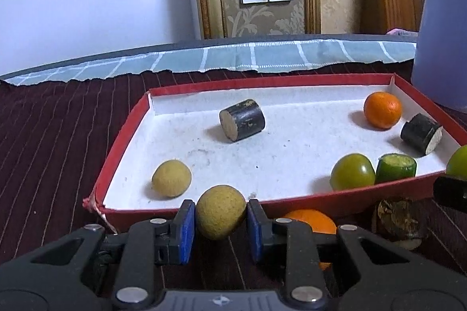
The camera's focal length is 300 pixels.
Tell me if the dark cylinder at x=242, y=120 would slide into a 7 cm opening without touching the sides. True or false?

True.

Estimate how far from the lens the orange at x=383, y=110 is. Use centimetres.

That's 27 cm.

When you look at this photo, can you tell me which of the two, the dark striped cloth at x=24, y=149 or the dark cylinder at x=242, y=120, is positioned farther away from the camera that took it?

The dark striped cloth is further away.

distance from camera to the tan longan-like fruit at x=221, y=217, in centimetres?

About 14 cm from the camera.

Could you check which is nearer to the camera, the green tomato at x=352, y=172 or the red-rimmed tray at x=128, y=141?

Pretty sure it's the green tomato.

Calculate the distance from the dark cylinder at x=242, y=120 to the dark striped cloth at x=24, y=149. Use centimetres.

It's about 28 cm.

